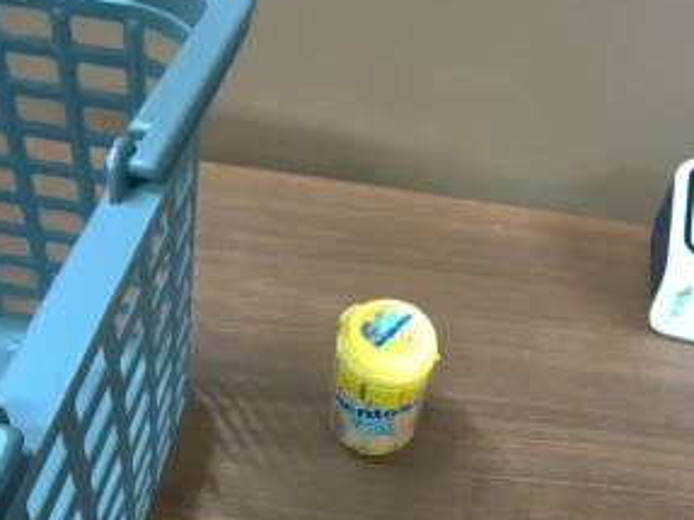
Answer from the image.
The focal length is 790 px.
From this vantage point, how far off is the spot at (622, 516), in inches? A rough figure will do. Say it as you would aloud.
eighteen inches
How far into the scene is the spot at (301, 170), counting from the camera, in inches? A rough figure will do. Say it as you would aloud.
twenty-eight inches
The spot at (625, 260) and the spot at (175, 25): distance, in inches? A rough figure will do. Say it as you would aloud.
seventeen inches
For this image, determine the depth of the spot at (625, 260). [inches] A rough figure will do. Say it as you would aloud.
twenty-five inches
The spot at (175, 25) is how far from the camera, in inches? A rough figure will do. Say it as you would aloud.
fourteen inches
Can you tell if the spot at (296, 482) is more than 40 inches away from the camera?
nope
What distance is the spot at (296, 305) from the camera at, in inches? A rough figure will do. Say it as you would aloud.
twenty-three inches
